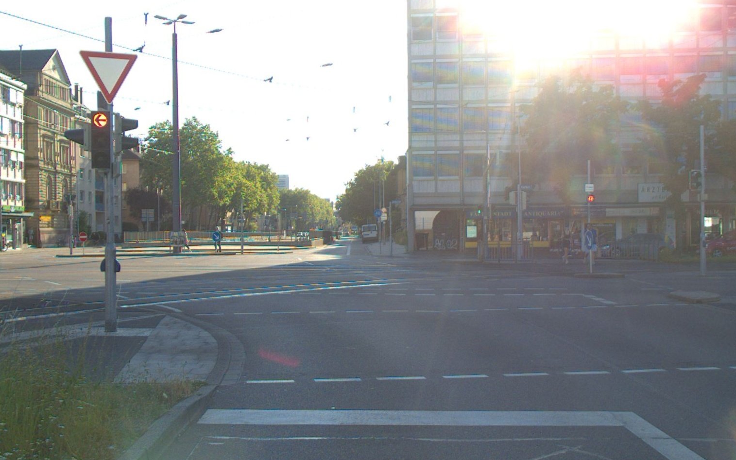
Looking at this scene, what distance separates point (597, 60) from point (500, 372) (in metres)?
49.8

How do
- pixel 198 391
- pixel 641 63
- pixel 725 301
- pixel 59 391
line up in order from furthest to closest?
1. pixel 641 63
2. pixel 725 301
3. pixel 198 391
4. pixel 59 391

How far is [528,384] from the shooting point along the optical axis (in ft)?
25.8

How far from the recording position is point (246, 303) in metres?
16.5

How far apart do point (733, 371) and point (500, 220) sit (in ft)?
155

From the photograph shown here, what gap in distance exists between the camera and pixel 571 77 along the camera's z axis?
48.7 meters

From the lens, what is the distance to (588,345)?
34.8 ft

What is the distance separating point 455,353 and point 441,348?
1.80ft

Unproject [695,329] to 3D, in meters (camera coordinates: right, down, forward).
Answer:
(5.09, 1.47, 12.20)

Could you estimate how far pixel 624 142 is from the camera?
54379 millimetres

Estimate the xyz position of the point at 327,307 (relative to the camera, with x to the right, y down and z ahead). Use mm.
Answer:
(-807, 1458, 15478)

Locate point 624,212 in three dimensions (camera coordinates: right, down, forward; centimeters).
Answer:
(1722, -111, 5283)

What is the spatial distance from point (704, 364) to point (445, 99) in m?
47.3

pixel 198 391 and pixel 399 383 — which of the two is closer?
pixel 198 391

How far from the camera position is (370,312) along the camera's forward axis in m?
14.7

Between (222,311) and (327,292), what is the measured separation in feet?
14.7

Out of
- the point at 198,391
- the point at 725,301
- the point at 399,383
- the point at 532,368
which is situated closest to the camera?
the point at 198,391

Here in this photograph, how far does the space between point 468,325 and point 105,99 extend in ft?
21.5

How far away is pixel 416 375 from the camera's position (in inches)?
332

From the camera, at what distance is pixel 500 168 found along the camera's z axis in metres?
55.0

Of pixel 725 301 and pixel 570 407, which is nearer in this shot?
pixel 570 407

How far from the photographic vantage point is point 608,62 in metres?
54.4

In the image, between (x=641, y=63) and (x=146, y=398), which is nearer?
(x=146, y=398)
